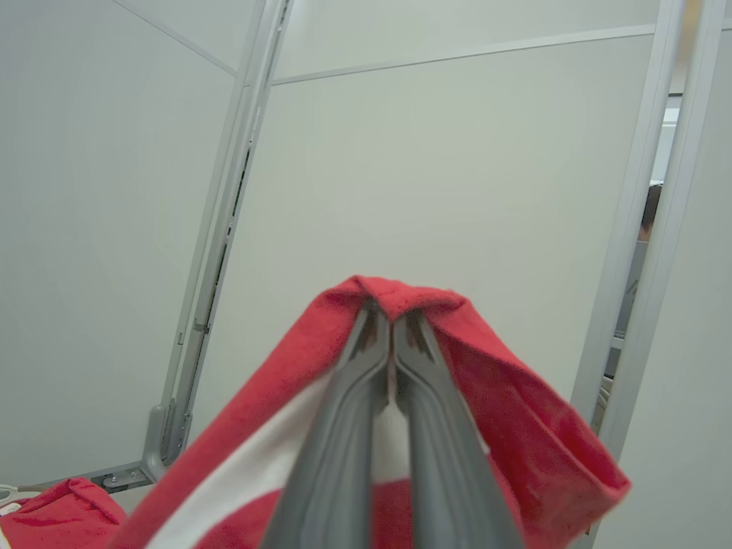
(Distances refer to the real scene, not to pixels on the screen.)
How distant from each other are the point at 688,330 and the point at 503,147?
308 millimetres

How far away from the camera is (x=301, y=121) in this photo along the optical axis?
2.307 ft

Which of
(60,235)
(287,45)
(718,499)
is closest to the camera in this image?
(718,499)

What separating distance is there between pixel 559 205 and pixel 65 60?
720mm

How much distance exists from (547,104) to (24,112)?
71.8 cm

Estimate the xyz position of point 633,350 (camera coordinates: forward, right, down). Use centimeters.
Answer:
(40.3, 29.5, 8.4)

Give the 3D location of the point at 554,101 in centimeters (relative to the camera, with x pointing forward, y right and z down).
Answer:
(47.8, 24.6, -22.6)

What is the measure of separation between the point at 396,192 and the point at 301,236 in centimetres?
19.2

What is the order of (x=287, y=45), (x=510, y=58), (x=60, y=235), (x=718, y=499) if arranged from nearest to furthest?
1. (x=718, y=499)
2. (x=510, y=58)
3. (x=60, y=235)
4. (x=287, y=45)

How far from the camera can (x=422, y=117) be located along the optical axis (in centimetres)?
58.1

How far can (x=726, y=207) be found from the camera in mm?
386

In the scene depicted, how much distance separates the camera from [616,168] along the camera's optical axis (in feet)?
1.415

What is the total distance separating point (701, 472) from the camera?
386 millimetres

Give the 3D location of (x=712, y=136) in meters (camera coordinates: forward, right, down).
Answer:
(0.392, 0.383, -0.152)

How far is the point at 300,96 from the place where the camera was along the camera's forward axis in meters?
0.712

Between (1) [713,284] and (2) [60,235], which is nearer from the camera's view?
(1) [713,284]

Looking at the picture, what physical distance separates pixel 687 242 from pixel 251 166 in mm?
703

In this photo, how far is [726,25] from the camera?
0.408 meters

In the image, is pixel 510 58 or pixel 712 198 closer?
pixel 712 198

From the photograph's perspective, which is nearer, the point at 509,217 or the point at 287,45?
the point at 509,217

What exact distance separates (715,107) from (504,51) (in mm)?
268

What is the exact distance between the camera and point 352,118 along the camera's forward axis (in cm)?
64.7

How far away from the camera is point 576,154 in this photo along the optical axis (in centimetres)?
45.6
